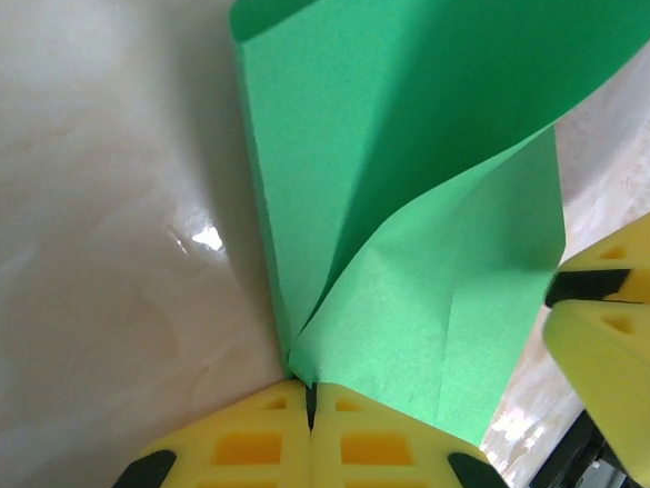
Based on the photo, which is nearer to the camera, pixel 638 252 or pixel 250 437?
pixel 250 437

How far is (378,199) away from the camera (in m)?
0.08

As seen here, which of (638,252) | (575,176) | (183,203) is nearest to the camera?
(183,203)

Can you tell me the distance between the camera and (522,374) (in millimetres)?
196

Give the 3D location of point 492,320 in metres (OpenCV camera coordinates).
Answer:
(0.050, 0.023, 0.132)

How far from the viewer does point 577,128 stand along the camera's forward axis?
0.451 feet

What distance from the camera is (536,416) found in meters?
0.24

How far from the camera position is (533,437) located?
258mm

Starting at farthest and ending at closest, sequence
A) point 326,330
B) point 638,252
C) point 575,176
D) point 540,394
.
point 540,394
point 575,176
point 638,252
point 326,330

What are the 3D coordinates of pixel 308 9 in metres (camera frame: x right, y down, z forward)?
(-0.002, -0.033, 0.060)

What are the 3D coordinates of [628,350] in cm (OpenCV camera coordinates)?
(6.3, 2.2, 9.2)

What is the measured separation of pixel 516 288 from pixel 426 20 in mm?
89

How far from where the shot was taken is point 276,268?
7.5 cm

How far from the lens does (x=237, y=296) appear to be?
0.07 m

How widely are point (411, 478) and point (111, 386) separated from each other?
0.147 ft

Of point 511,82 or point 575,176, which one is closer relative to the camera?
point 511,82

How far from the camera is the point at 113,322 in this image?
0.06m

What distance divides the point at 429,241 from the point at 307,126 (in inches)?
1.74

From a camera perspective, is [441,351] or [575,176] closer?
[441,351]

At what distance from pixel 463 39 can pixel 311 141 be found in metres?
0.04

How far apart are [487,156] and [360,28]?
1.72 inches

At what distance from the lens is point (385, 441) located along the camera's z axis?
0.07 m

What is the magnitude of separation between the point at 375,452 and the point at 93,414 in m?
0.04
